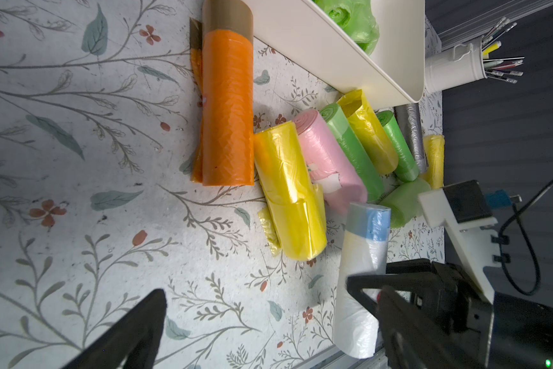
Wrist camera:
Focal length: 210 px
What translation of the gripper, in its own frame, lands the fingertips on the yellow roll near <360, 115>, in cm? Right by 11.9 centimeters, up by 2.9 centimeters and forward by 22.2 centimeters
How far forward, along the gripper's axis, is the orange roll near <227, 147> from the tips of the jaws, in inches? 3.9 inches
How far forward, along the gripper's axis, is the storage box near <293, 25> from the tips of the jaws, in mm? 182 millimeters
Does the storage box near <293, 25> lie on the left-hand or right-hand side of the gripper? Right
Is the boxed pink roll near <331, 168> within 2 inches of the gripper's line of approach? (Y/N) N
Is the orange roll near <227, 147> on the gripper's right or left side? Left
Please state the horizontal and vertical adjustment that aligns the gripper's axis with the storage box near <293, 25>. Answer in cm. Right by 2.2 centimeters and up by 11.7 centimeters
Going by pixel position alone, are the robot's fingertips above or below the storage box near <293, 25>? Below
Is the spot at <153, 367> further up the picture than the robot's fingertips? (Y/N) N
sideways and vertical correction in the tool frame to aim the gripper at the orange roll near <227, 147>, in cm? Left by 3.4 centimeters and up by 3.1 centimeters
